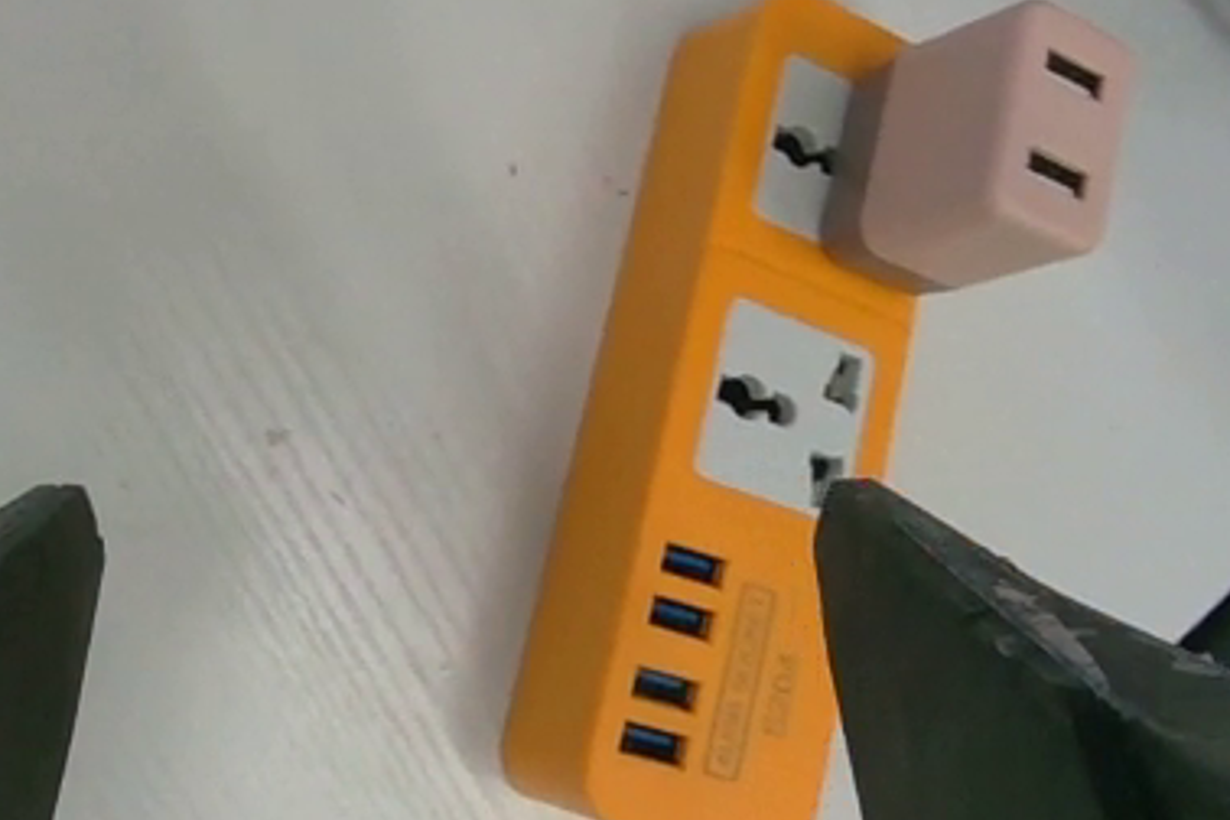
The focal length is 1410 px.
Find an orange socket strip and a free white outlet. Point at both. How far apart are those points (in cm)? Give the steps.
Orange socket strip: at (668, 730), depth ≈ 24.0 cm
Free white outlet: at (792, 382), depth ≈ 25.7 cm
Gap in the image plane ≈ 6.4 cm
Depth gap = 25.7 − 24.0 = 1.7 cm
Straight-line distance = √(gap in the image plane² + depth gap²) = √(6.4² + 1.7²) = 6.6 cm
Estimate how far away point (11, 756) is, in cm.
11.9
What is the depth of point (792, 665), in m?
0.250
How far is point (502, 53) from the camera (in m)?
0.275
